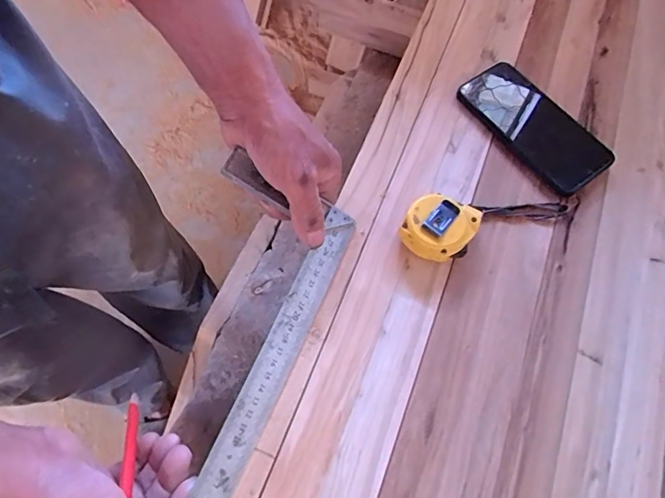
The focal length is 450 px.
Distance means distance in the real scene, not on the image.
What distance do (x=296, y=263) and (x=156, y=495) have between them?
0.257 metres

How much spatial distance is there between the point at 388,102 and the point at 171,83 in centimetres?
122.0

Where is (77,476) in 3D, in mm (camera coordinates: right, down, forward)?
(-146, 130, 261)

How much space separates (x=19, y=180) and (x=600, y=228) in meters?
0.546

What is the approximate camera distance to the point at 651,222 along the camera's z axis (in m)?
0.431

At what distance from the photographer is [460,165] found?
0.452 meters

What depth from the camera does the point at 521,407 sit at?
35.6cm

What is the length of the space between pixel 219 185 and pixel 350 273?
1007 millimetres

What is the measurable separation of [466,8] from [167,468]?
1.903ft

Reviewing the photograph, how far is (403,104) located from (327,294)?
0.743ft

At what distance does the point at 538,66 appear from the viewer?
523 mm

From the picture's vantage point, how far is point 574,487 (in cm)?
33.7

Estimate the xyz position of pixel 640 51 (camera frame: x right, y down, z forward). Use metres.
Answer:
(0.392, -0.251, 0.575)

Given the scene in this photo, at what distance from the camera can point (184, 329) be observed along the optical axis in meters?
1.015

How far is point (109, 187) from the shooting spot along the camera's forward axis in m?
0.536

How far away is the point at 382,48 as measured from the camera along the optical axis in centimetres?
63.0

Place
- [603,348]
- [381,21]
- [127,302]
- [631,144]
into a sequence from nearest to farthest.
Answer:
[603,348], [631,144], [381,21], [127,302]

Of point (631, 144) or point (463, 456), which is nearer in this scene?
point (463, 456)

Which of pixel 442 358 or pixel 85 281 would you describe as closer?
pixel 442 358

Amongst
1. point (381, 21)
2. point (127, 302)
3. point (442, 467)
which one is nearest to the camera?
point (442, 467)

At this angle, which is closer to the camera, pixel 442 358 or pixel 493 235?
pixel 442 358

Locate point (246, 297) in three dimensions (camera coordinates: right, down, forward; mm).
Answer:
(-91, 52, 481)

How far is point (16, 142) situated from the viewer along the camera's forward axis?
0.400m
